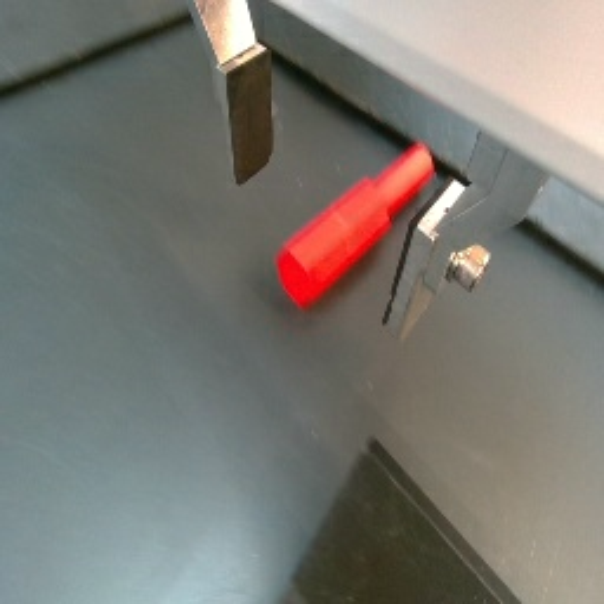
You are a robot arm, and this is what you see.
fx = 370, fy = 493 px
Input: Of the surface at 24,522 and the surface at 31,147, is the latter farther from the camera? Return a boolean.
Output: true
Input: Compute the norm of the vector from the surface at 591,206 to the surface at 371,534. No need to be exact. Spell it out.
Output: one hundred sixty-nine millimetres
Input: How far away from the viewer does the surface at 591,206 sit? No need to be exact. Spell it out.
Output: one hundred seventy-nine millimetres
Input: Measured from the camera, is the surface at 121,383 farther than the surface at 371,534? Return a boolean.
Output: true
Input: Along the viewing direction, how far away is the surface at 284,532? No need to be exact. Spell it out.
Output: one hundred twenty millimetres
